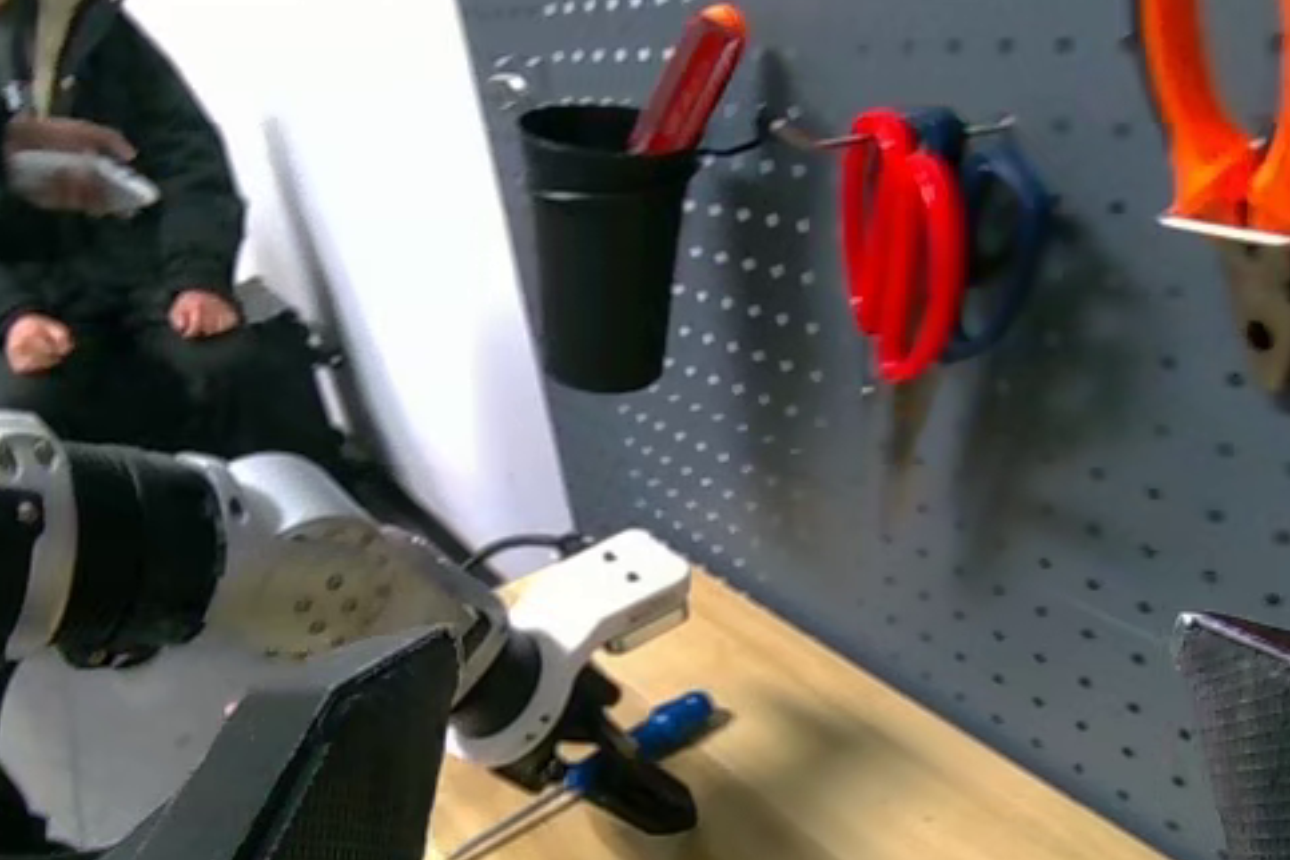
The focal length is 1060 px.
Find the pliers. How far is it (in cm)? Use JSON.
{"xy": [1264, 198], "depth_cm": 26.2}
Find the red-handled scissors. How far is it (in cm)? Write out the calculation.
Position in the image: (904, 212)
Edges: (904, 118), (904, 380)
Apparent size = 380 - 118 = 262 px
Actual size: about 8.7 cm
Distance = focal length * actual size / apparent size = 1060 * 8.7 / 262 = 35.2 cm
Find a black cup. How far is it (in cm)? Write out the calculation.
Position in the image: (578, 217)
Edges: (537, 253), (675, 239)
Apparent size = sqrt((675 - 537)^2 + (253 - 239)^2) = 139 px
Actual size: about 6.4 cm
Distance = focal length * actual size / apparent size = 1060 * 6.4 / 139 = 48.8 cm
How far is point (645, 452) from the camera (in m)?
0.720
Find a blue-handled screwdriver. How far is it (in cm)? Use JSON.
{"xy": [671, 725], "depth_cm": 54.2}
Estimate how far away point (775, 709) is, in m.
0.564
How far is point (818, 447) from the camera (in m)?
0.545
